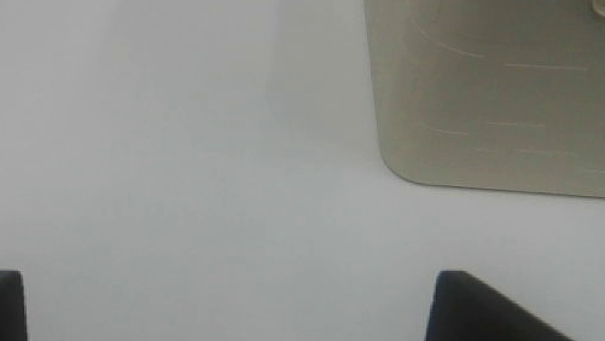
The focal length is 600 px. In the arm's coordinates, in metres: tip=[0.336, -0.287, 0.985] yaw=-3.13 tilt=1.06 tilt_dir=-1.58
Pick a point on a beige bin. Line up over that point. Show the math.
Beige bin: at (481, 69)
Where the gripper would land: below the image
Offset right in the image ≈ 0.154 m
Offset up in the image ≈ 0.205 m
Image right, in the arm's axes = (cos(yaw), sin(yaw)) = (cos(-3.13), sin(-3.13)) = (-1.000, -0.012)
Image up, in the arm's axes = (-sin(yaw), cos(yaw)) = (0.012, -1.000)
Move = offset right · image right + offset up · image up = 0.154 · (-1.000, -0.012) + 0.205 · (0.012, -1.000) = (-0.152, -0.207) m
Goal = tip + move = (0.336, -0.287) + (-0.152, -0.207) = (0.184, -0.494) m
Length of the move = √((-0.152)² + (-0.207)²) = 0.257 m
Lined up to begin with (within 0.02 m)? 0.257 ≥ 0.02, so no
